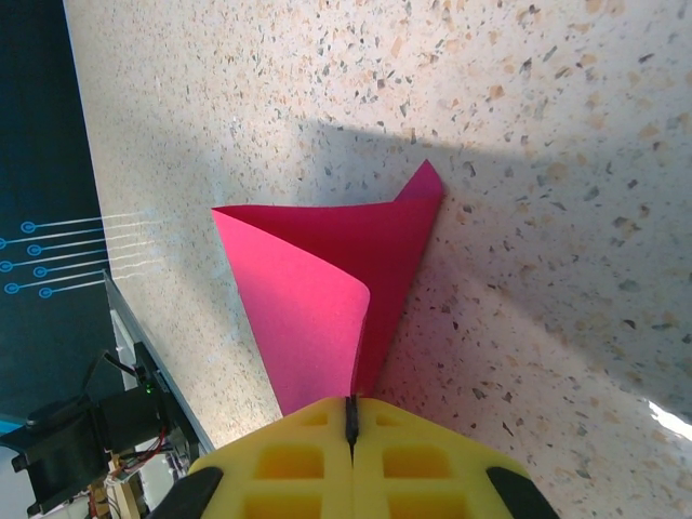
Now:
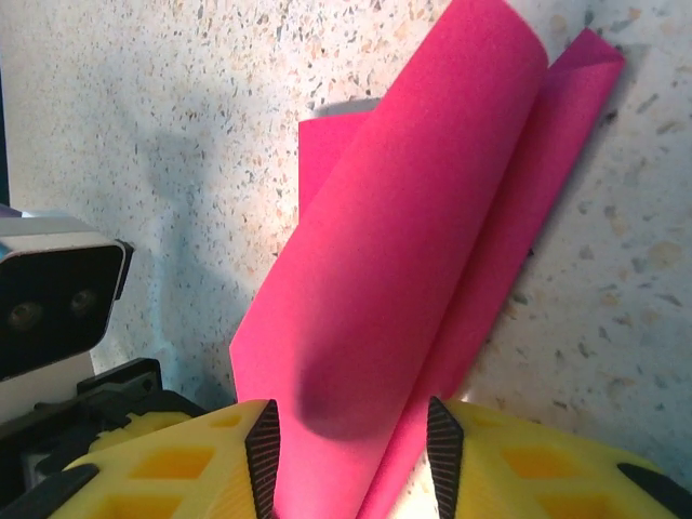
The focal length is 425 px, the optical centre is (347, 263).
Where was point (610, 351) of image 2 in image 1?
[523, 246]
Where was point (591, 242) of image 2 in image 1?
[512, 164]
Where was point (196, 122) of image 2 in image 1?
[233, 65]
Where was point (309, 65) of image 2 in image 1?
[318, 15]
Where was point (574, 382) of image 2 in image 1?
[501, 269]
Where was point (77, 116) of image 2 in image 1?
[136, 58]
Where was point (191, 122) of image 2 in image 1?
[230, 65]
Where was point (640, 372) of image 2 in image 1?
[540, 260]
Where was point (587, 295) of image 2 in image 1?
[509, 204]
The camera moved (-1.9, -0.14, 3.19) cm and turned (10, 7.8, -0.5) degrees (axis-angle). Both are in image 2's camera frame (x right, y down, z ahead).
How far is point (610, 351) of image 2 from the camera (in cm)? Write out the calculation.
In image 1: (523, 246)
Lens distortion: small
Corrected for the turn = (523, 246) rotated by (-10, -7.8, 0.5) degrees = (459, 321)
Parallax in x = 459 - 610 = -151 px
Pixels from centre = 459 - 347 = 112 px
Depth = (focal length * move right - pixels from centre * move ahead) / parallax = (425 * (-1.9) - 112 * 3.19) / (-151) = (-807.5 - 357.28) / (-151) = -1164.78 / (-151) = 7.7 cm
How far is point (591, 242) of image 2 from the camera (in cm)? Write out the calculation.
In image 1: (512, 164)
Lens distortion: small
Corrected for the turn = (512, 164) rotated by (-10, -7.8, 0.5) degrees = (446, 244)
Parallax in x = 446 - 591 = -145 px
Pixels from centre = 446 - 347 = 99 px
Depth = (focal length * move right - pixels from centre * move ahead) / parallax = (425 * (-1.9) - 99 * 3.19) / (-145) = (-807.5 - 315.81) / (-145) = -1123.31 / (-145) = 7.7 cm
